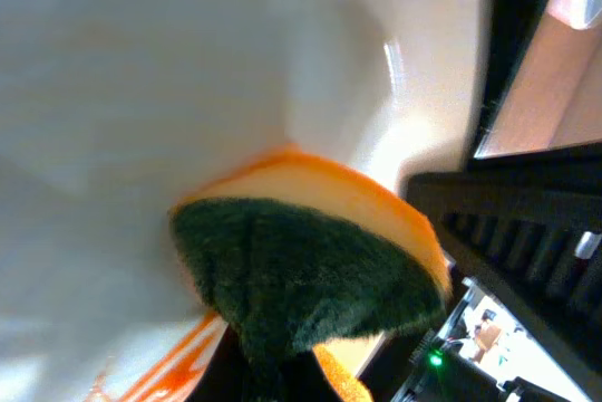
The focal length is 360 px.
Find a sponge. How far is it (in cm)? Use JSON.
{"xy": [312, 257], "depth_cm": 7.4}
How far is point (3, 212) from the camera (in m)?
0.056
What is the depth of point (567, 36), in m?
0.322
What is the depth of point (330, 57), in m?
0.088
